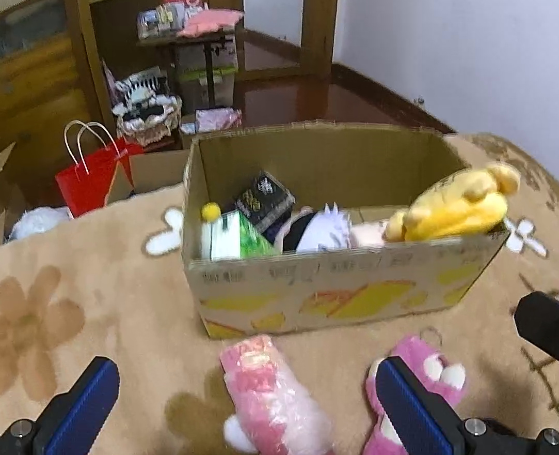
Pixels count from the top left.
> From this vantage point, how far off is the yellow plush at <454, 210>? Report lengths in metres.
0.192 m
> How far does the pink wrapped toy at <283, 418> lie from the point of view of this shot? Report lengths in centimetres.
19.1 cm
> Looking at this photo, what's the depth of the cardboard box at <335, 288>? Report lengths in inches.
8.5 in
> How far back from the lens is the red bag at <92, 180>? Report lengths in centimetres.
68.3 cm
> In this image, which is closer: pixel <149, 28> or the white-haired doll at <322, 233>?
the white-haired doll at <322, 233>
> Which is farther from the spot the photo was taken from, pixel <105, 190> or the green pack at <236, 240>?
pixel <105, 190>
